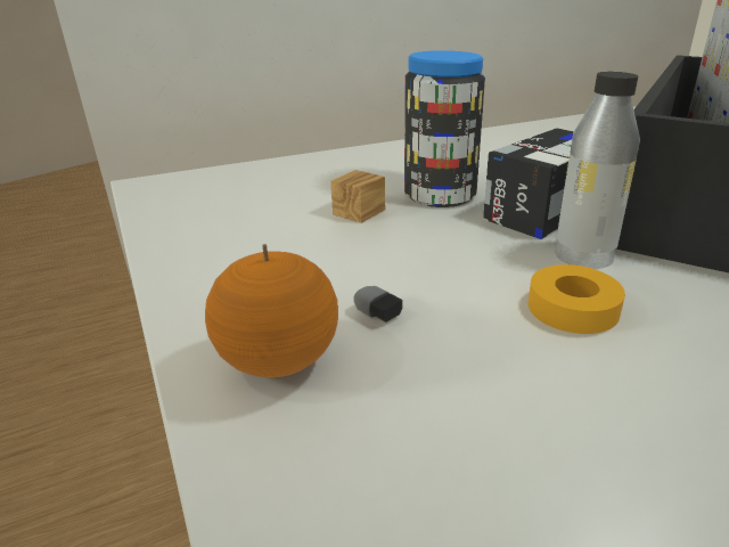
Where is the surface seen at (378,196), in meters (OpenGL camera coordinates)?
(0.015, 0.078, -0.561)

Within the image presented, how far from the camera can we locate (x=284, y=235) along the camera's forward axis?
1.743 feet

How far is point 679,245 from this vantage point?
0.46 metres

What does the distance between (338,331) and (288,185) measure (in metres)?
0.31

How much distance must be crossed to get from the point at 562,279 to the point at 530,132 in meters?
0.49

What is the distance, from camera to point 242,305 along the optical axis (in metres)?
0.31

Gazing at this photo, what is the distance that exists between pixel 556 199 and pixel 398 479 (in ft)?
1.07

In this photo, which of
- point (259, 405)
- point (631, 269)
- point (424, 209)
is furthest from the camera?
point (424, 209)

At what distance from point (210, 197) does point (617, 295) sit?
0.44 metres

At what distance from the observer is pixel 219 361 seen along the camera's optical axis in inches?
14.39

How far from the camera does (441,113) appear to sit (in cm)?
52.9

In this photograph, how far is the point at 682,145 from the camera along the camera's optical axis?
1.385 feet

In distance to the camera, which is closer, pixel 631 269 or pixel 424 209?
pixel 631 269

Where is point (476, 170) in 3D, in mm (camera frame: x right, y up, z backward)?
(119, 110, -577)

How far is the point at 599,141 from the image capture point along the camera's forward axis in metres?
0.41

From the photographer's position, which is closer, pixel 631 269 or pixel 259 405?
pixel 259 405

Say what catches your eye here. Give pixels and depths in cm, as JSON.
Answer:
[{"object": "jar", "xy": [442, 127], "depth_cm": 53.5}, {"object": "plug", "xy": [378, 303], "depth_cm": 39.3}, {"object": "box", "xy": [529, 182], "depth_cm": 49.6}, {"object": "block", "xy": [358, 195], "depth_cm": 53.8}]

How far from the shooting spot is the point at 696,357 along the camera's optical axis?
13.73 inches
